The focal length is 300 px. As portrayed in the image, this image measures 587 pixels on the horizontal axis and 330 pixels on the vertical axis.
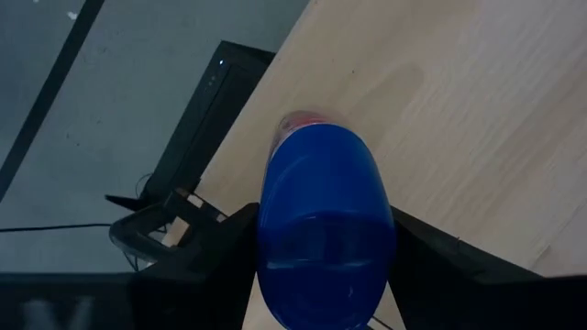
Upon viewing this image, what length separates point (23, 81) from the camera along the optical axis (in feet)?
3.790

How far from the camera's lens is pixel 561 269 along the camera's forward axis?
0.173 meters

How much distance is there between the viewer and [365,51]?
0.171 metres

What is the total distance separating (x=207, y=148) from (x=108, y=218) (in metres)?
0.768

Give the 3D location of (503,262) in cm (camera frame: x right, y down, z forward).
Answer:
(4.6, 2.1, 6.5)

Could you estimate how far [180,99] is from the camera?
1.105m

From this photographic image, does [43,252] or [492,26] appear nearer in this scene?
[492,26]

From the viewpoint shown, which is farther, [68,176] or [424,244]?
[68,176]

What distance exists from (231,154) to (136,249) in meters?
0.188

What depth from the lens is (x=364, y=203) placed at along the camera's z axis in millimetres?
80

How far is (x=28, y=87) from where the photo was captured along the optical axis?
1.156 m

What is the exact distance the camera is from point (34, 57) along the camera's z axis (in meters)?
1.143

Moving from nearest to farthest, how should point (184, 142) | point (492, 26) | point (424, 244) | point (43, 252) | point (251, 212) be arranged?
1. point (424, 244)
2. point (251, 212)
3. point (492, 26)
4. point (184, 142)
5. point (43, 252)

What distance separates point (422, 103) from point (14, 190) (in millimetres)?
1617

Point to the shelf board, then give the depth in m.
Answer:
[459,110], 0.169 m

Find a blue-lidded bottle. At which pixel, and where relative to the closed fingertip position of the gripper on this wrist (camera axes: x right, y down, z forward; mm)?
[326,220], offset (-2, -5, -33)

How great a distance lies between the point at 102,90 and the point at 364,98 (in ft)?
4.158

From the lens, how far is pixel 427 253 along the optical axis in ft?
0.239

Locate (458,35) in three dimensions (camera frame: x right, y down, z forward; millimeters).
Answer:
(92, -75, 166)
